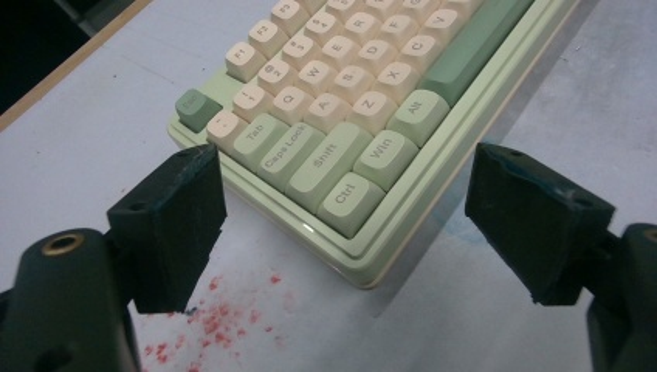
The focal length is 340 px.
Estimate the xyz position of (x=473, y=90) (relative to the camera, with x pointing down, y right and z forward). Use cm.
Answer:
(-4.1, 6.1, 14.2)

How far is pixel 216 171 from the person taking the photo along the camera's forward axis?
0.325 ft

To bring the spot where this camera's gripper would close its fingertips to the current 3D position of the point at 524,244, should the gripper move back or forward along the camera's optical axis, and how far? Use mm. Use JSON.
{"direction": "back", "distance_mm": 26}

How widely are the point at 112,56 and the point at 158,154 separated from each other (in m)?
0.175

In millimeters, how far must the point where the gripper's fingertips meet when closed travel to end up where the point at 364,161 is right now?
26

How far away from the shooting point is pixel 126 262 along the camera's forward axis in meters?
0.070

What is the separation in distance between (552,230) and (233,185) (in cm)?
12.8

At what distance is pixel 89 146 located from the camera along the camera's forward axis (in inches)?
10.12

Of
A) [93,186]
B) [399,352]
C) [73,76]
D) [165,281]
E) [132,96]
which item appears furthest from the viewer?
[73,76]

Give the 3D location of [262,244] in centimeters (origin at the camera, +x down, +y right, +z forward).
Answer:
(2.8, -3.2, 16.3)

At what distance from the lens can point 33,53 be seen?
1.274 meters

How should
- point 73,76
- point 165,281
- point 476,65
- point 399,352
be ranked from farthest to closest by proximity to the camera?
point 73,76, point 476,65, point 399,352, point 165,281

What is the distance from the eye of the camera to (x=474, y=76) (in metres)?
0.146

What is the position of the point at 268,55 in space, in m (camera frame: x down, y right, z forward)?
(-0.073, -0.033, 0.186)

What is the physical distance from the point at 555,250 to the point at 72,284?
9.6cm

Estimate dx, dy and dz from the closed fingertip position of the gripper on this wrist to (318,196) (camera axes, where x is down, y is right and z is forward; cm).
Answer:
(0.8, -0.9, 2.6)

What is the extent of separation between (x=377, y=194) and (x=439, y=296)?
4.5 centimetres

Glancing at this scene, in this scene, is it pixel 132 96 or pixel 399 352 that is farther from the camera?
pixel 132 96

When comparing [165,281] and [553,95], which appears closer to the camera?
[165,281]

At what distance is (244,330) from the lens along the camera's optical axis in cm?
14.4

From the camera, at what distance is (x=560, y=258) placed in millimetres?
72

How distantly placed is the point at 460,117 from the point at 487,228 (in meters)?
0.059

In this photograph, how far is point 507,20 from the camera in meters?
0.150

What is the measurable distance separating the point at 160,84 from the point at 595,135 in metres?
0.285

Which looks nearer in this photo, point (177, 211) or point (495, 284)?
point (177, 211)

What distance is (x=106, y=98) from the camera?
0.287m

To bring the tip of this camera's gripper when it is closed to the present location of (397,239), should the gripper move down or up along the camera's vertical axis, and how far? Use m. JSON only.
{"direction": "down", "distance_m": 0.025}
